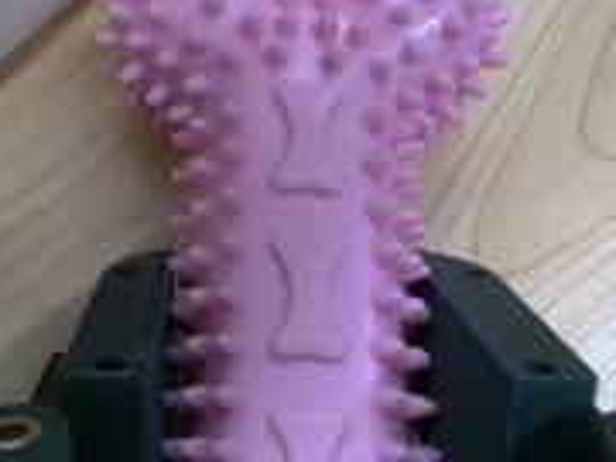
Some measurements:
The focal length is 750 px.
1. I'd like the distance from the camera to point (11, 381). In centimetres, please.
10.6 centimetres
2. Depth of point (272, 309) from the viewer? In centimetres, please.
7.5 centimetres
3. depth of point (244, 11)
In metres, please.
0.086 metres
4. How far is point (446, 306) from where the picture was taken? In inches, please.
3.3 inches
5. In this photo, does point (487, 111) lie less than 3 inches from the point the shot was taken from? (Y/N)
N
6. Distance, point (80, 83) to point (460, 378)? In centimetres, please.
8.1 centimetres
